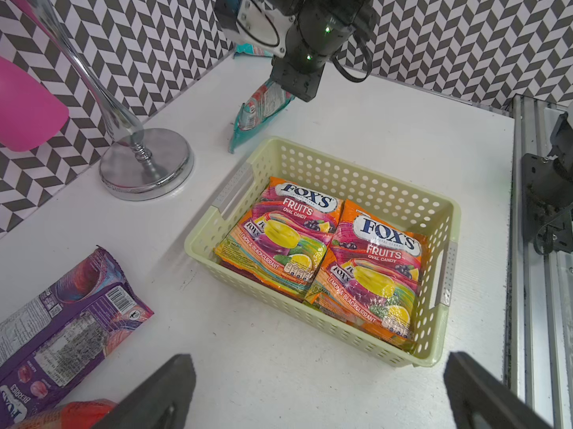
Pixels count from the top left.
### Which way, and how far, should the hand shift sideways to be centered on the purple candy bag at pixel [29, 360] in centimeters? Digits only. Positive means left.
30.1

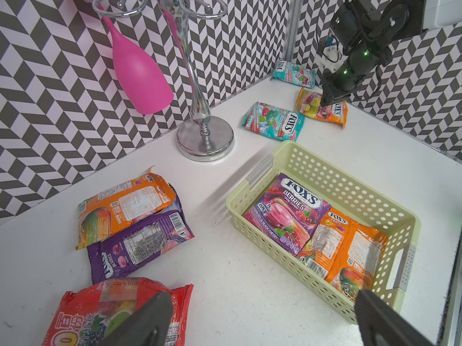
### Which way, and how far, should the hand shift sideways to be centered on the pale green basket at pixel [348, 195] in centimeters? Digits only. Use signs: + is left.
-19.7

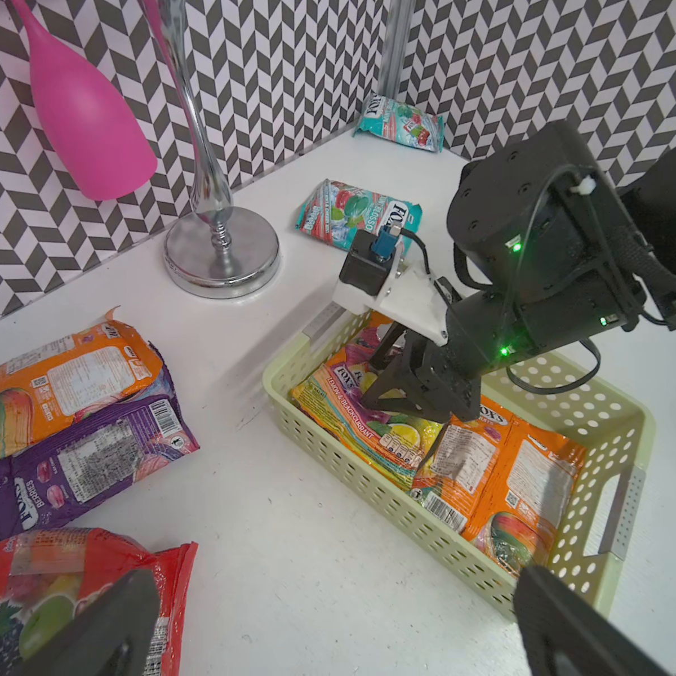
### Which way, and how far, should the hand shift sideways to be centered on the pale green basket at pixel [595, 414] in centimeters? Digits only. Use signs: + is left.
-26.6

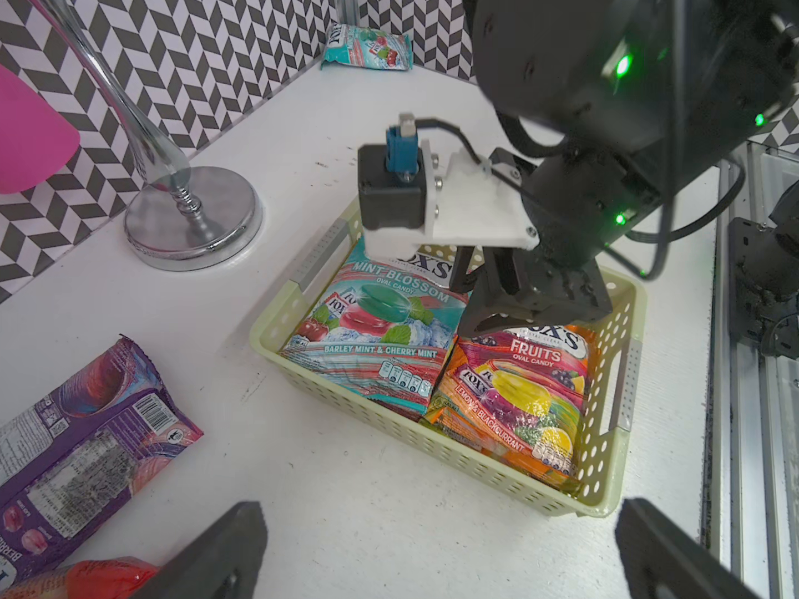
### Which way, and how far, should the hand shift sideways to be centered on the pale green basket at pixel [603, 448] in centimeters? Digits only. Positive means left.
-13.4

